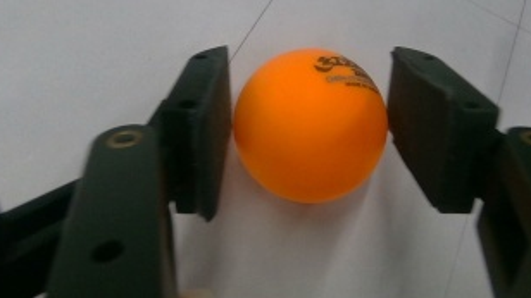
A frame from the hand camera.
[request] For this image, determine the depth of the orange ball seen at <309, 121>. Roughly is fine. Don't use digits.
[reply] eight centimetres
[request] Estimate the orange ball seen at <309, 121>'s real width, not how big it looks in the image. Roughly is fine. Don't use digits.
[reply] three centimetres
